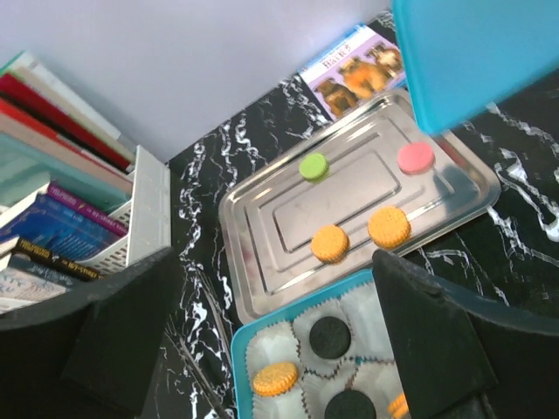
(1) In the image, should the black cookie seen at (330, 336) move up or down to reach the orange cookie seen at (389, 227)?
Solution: up
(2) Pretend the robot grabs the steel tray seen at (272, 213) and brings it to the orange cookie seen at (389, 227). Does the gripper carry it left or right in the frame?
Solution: right
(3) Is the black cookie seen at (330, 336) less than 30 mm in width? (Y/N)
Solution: N
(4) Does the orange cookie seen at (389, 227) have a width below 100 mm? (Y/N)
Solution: Y
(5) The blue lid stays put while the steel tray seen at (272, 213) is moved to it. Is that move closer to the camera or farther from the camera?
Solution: closer
